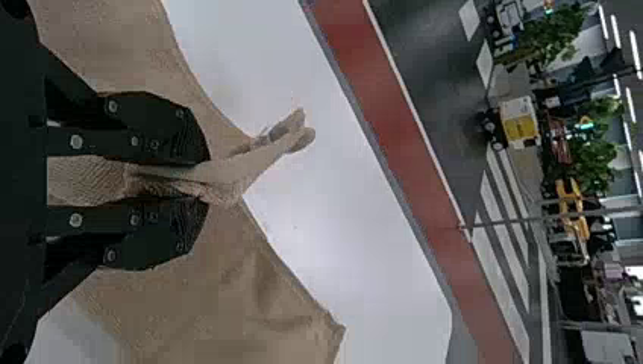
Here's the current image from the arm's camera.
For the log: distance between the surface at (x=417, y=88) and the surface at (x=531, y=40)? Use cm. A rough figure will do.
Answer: Around 584 centimeters, point to point.
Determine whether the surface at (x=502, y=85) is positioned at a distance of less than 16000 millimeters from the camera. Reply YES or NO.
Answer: YES
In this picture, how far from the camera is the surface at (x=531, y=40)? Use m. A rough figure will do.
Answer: Maybe 7.35 meters.
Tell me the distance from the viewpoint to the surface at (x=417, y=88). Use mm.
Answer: I'd say 3446 millimeters.
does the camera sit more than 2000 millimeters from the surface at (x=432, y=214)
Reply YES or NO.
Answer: YES
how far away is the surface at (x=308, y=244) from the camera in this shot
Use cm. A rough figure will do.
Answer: I'd estimate 44 centimeters.
